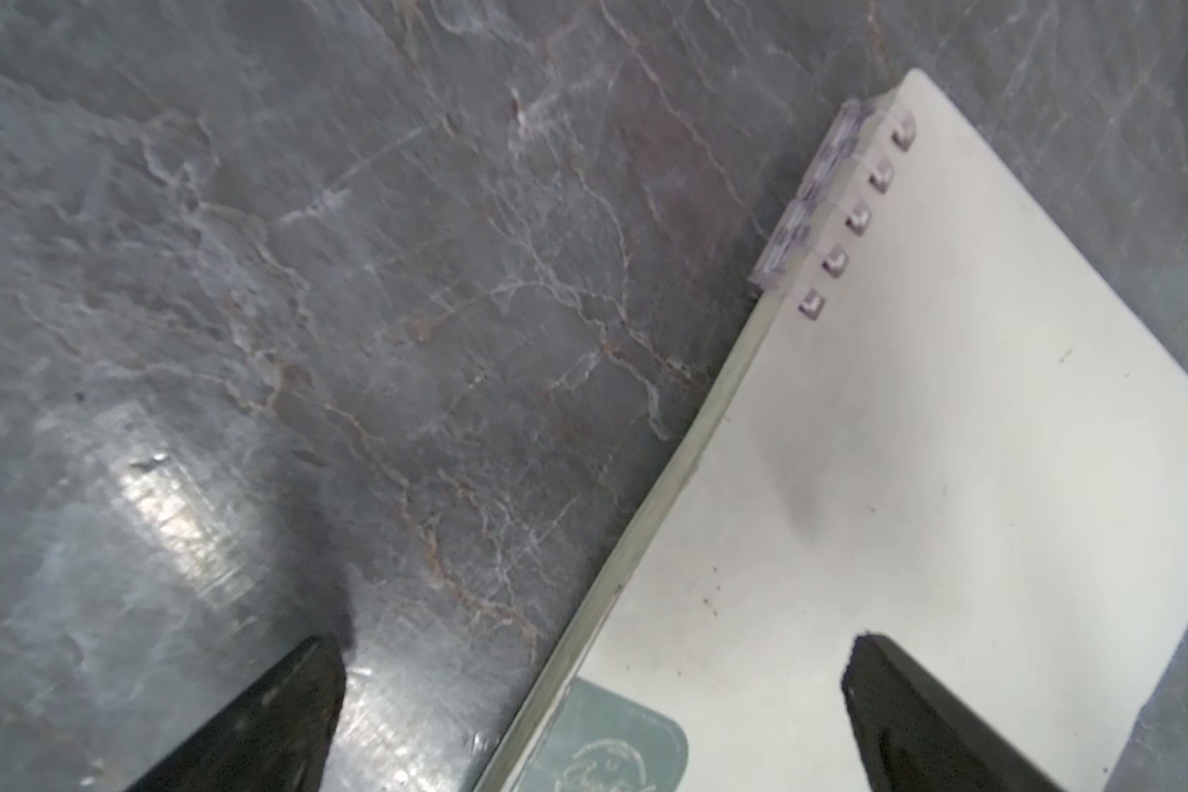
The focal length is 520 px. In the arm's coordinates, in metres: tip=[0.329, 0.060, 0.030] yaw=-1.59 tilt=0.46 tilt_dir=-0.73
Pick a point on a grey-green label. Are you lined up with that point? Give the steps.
Grey-green label: at (601, 774)
Where the gripper would land: (563, 625)
Gap right in the picture ~ 0.007 m
Gap up in the picture ~ -0.030 m
Picture right, in the arm's axes = (cos(yaw), sin(yaw)) = (cos(-1.59), sin(-1.59)) = (-0.019, -1.000)
Picture up, in the arm's axes = (-sin(yaw), cos(yaw)) = (1.000, -0.019)
Move = gap right * picture right + gap up * picture up = 0.007 * (-0.019, -1.000) + (-0.030) * (1.000, -0.019) = (-0.030, -0.006) m
Target = tip + move = (0.329, 0.060) + (-0.030, -0.006) = (0.299, 0.054) m
Length of the move = sqrt((-0.030)**2 + (-0.006)**2) = 0.031 m
Lined up (within 0.02 m)? 0.031 >= 0.02, so no
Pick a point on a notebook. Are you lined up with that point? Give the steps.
Notebook: at (956, 472)
Where the gripper would land: (563, 625)
Gap right in the picture ~ 0.096 m
Gap up in the picture ~ 0.025 m
Picture right, in the arm's axes = (cos(yaw), sin(yaw)) = (cos(-1.59), sin(-1.59)) = (-0.019, -1.000)
Picture up, in the arm's axes = (-sin(yaw), cos(yaw)) = (1.000, -0.019)
Move = gap right * picture right + gap up * picture up = 0.096 * (-0.019, -1.000) + 0.025 * (1.000, -0.019) = (0.023, -0.096) m
Target = tip + move = (0.329, 0.060) + (0.023, -0.096) = (0.352, -0.036) m
Length of the move = sqrt(0.023**2 + (-0.096)**2) = 0.099 m
Lined up (within 0.02 m)? 0.099 >= 0.02, so no
